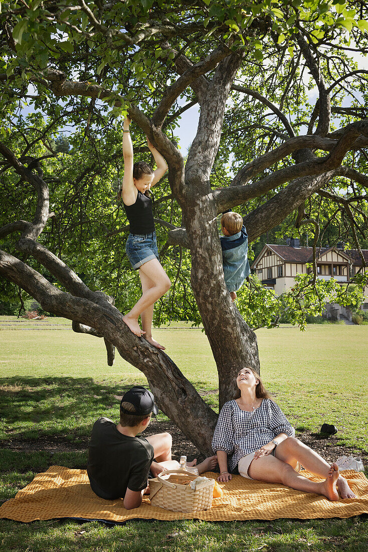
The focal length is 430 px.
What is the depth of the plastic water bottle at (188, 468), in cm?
437.9
